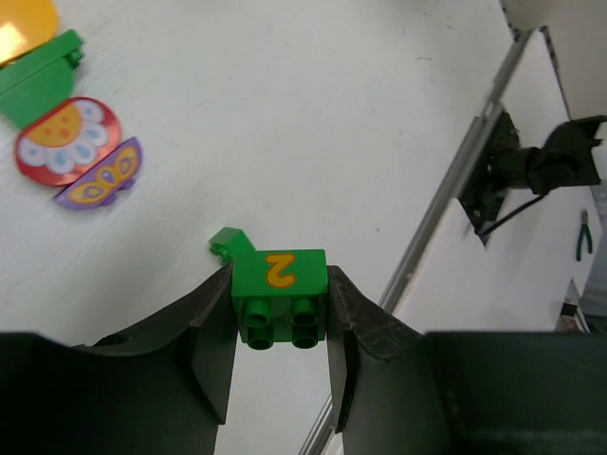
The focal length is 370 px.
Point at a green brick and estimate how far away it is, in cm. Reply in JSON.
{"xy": [279, 286], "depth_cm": 12.1}
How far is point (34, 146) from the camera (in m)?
0.214
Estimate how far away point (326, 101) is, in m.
0.384
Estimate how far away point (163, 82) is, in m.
0.285
